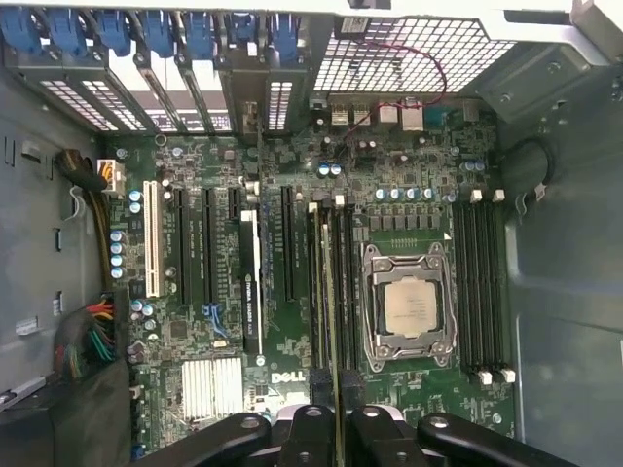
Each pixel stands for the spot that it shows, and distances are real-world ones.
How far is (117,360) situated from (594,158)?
336 millimetres

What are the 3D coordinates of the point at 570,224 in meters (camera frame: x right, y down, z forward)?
(0.181, -0.010, 0.264)

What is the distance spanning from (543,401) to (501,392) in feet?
0.114

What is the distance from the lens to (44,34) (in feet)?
0.593

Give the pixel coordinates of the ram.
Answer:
[328,291]

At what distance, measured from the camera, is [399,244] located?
319 mm

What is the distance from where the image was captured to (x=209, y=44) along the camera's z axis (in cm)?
18.7

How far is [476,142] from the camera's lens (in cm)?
33.2

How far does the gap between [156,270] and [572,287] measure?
0.964ft

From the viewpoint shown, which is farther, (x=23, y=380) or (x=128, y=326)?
(x=128, y=326)

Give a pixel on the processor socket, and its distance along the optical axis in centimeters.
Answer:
(408, 306), 31.0 centimeters

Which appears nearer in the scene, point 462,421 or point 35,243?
point 462,421

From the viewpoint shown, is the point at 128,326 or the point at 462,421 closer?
the point at 462,421

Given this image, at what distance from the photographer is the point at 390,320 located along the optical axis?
0.308 m

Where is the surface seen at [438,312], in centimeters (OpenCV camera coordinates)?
(10.6, 6.0, 31.6)

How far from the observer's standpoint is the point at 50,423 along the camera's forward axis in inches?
6.89

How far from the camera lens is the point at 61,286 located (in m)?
0.235

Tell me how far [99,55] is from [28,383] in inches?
6.70

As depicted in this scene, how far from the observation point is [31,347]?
201mm
